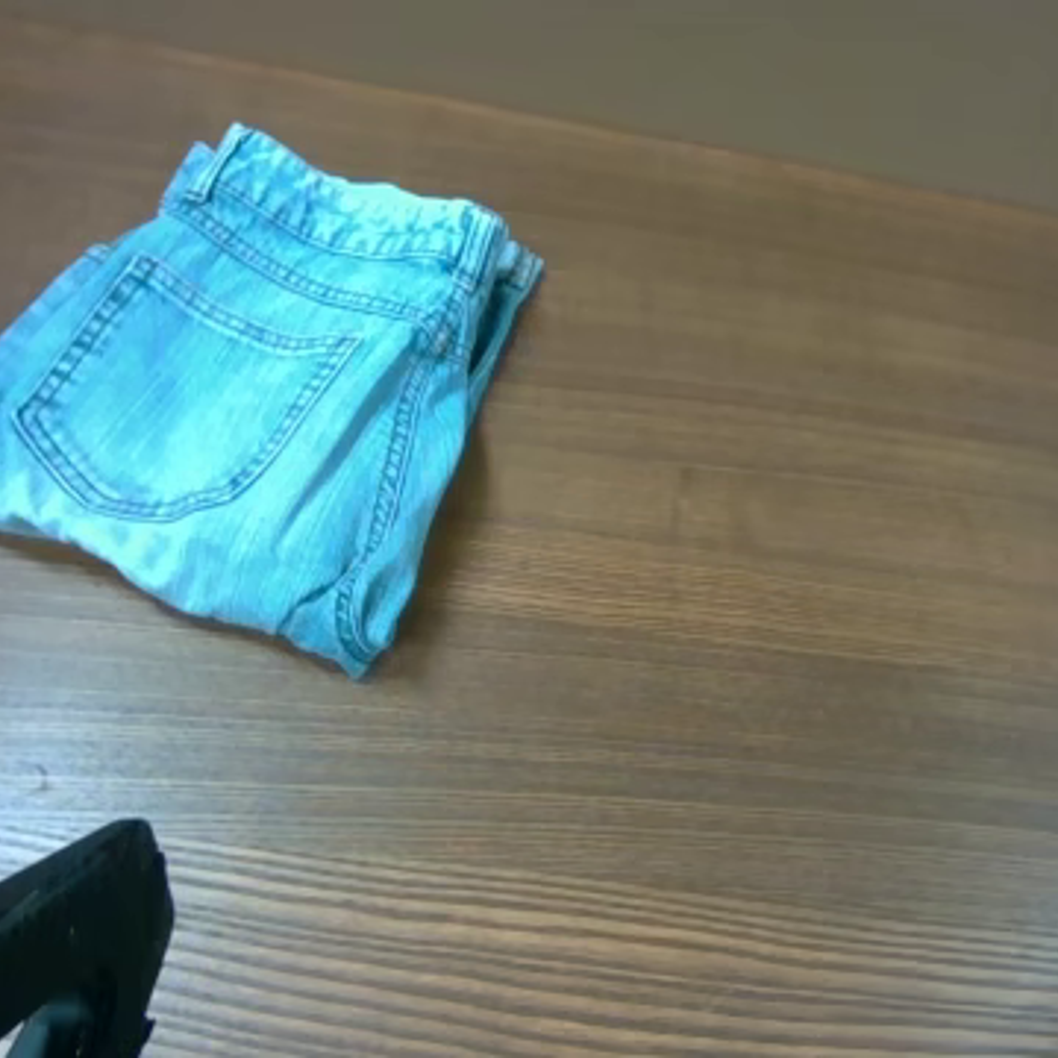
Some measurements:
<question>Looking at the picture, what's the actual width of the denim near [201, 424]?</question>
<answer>22.4 centimeters</answer>
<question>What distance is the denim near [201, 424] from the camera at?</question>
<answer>44.4 centimeters</answer>
